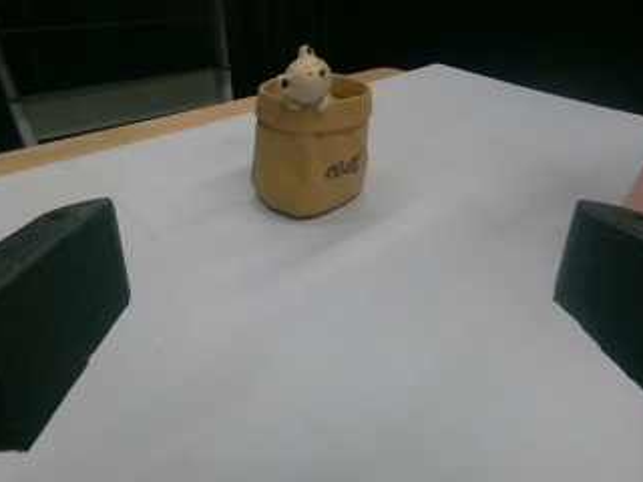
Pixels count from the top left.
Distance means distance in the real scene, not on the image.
pixel (322, 380) / pixel (213, 169) distance	8.7 inches
excess range of pixel (155, 125) relative to pixel (615, 227)	15.5 inches
sensor-to-pixel (537, 438) distance	6.7 inches
